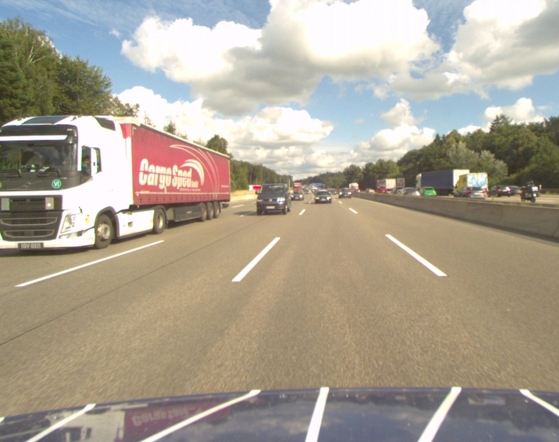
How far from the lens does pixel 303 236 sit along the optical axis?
13745 millimetres

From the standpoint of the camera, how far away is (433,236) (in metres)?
12.3

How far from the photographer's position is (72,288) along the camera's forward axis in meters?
7.75

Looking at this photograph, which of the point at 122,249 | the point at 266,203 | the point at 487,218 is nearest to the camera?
the point at 122,249

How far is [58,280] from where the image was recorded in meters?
8.43

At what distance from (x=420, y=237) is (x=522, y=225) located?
333 centimetres

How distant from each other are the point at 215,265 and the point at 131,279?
1.74m

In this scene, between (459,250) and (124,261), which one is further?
(124,261)

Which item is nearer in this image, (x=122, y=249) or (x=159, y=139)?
(x=122, y=249)

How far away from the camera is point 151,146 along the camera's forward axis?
14597 mm

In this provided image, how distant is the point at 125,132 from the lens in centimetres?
1324

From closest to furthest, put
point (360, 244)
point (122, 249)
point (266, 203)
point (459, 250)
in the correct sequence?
1. point (459, 250)
2. point (360, 244)
3. point (122, 249)
4. point (266, 203)

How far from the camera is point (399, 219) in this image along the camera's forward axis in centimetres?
1880

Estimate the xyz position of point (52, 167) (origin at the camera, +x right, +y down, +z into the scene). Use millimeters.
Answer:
(-6582, -1626, 12301)

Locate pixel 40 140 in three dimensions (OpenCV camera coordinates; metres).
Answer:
(-6.10, -2.14, 10.80)

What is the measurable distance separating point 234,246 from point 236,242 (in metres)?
0.91

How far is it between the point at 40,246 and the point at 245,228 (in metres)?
7.84

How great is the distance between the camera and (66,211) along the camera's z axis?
10.7 meters

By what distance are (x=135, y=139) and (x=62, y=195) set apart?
3.81 m

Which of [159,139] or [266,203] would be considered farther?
[266,203]

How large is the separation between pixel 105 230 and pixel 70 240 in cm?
114

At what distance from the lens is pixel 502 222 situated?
1310 centimetres

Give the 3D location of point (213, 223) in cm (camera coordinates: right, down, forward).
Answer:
(-324, 7, 2070)
